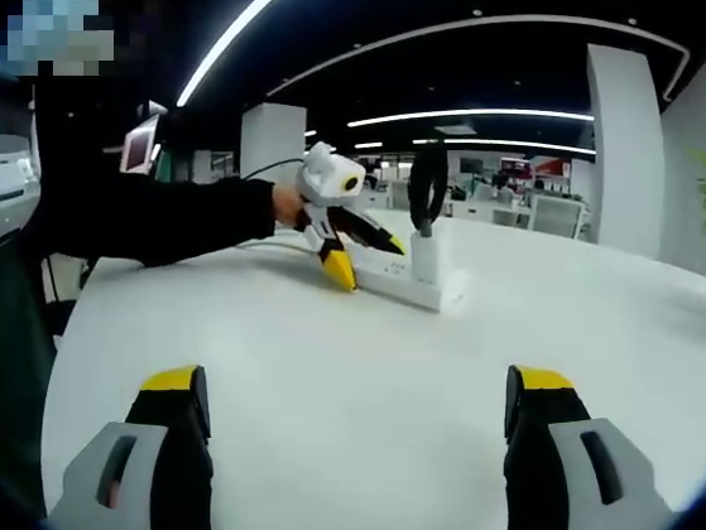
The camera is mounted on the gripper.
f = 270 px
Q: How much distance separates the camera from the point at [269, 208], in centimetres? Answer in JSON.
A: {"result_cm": 38.7}
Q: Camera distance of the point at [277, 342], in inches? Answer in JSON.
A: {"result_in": 7.6}
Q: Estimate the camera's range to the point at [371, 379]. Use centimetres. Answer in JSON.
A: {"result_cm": 16.0}
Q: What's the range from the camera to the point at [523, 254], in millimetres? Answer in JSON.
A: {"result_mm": 499}
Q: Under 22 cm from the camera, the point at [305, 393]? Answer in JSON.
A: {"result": true}
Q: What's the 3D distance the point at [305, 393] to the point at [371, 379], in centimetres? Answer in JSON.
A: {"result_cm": 4.4}
